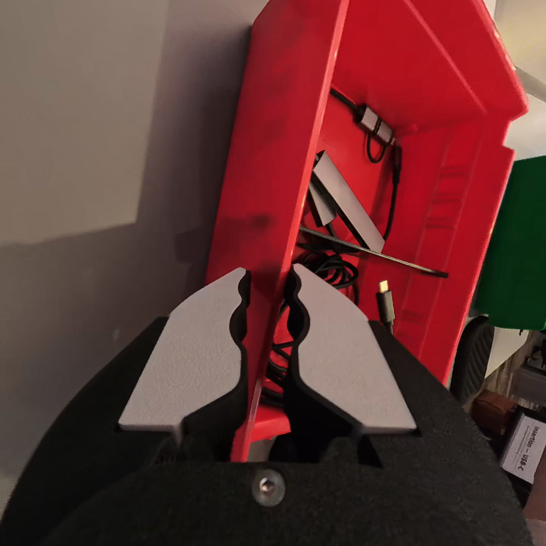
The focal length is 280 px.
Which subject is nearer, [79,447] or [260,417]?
[79,447]

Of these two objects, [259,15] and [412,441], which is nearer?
[412,441]

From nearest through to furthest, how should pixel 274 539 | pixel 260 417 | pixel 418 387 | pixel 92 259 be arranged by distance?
1. pixel 274 539
2. pixel 418 387
3. pixel 92 259
4. pixel 260 417

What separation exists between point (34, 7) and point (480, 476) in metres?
0.237

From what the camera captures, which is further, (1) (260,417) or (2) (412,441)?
(1) (260,417)

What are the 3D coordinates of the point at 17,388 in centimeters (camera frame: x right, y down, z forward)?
(-14.2, 6.5, 15.3)

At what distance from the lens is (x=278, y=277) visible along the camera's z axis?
126 millimetres

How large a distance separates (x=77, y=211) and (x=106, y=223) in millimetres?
15

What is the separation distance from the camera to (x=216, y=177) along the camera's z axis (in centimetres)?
20.2

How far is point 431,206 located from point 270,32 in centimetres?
20.1

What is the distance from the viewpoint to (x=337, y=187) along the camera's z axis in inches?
8.69

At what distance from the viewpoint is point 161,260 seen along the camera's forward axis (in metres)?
0.188

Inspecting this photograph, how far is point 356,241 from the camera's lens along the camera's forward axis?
10.96 inches

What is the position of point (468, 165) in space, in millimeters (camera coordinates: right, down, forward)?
(173, -94, 257)

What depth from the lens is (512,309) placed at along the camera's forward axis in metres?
0.490

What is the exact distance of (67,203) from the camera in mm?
155

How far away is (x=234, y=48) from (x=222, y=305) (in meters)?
0.185

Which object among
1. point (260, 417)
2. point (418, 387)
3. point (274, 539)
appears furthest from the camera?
point (260, 417)

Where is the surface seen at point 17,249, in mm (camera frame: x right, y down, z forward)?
(-131, -11, 146)

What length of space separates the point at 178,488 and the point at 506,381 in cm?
472.2

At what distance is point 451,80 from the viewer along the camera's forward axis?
22.0 centimetres

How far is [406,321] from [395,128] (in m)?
0.189

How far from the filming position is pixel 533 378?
3584 millimetres
